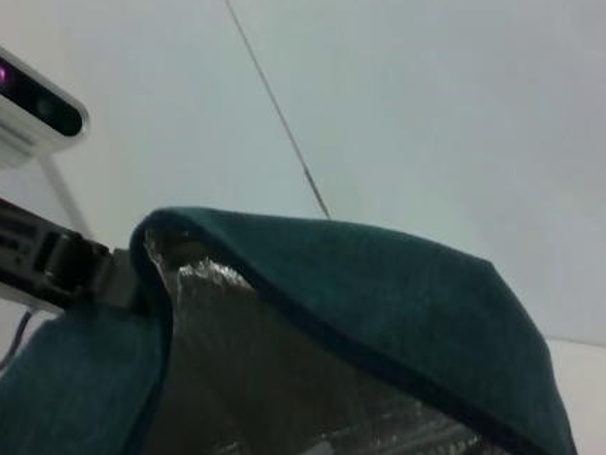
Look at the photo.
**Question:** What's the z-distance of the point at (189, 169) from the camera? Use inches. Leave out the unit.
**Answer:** 38.9

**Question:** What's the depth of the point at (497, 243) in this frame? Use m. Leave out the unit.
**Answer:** 0.613

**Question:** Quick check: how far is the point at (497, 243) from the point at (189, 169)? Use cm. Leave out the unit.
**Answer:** 46.9

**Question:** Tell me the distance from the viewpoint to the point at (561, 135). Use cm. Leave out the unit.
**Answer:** 51.2

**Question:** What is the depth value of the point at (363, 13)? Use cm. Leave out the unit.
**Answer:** 59.8

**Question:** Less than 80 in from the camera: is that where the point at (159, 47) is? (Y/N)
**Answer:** Y.

